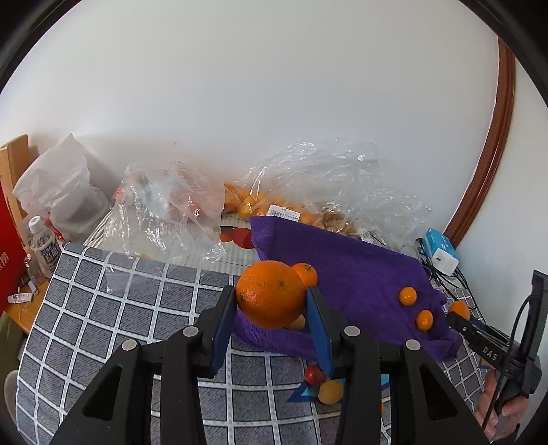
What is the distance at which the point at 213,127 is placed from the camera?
0.368 metres

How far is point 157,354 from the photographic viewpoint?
6.4cm

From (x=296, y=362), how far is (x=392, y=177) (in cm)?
46.6

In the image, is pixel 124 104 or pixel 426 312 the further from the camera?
pixel 124 104

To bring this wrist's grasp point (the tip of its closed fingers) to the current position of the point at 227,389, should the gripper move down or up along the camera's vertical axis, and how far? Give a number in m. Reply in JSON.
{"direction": "down", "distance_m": 0.105}

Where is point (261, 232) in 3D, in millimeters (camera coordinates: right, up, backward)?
(-14, 8, -312)

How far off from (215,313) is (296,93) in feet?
1.345

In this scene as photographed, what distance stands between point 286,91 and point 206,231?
0.306 metres

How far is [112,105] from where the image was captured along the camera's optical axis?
0.298 metres

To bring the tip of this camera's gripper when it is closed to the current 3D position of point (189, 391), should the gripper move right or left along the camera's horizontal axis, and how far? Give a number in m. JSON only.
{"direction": "left", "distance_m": 0.024}

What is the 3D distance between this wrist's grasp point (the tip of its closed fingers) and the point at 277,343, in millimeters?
94

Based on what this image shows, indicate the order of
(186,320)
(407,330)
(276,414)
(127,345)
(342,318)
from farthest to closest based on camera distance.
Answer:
1. (407,330)
2. (186,320)
3. (276,414)
4. (342,318)
5. (127,345)

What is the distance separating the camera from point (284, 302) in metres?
0.105

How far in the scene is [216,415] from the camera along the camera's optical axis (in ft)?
0.432

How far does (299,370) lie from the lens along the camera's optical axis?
0.191 meters

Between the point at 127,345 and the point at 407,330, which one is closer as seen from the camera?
the point at 127,345

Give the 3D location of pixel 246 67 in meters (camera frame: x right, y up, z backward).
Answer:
(-0.045, 0.322, -0.303)

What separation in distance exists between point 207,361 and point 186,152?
1.386 ft

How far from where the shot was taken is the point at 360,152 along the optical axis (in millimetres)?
312

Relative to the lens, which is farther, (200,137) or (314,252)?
(200,137)

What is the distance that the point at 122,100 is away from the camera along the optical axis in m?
0.299

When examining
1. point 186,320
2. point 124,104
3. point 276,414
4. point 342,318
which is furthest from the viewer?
point 124,104

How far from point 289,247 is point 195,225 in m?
0.148

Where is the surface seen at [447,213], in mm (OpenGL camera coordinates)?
(592, 82, -521)

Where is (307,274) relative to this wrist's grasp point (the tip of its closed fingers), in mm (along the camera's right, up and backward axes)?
(46, -11, -128)

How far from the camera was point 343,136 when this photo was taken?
0.392 metres

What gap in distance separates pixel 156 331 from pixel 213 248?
120mm
